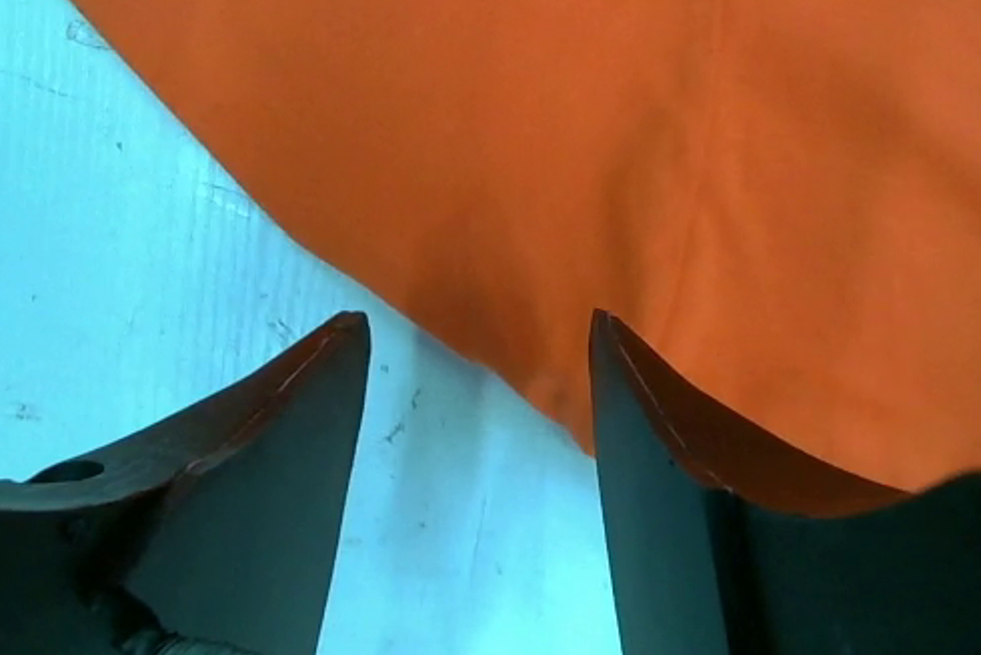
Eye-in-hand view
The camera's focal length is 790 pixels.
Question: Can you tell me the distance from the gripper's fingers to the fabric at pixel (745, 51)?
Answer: 4 in.

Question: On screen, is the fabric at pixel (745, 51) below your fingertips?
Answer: No.

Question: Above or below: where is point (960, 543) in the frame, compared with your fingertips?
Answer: Below.

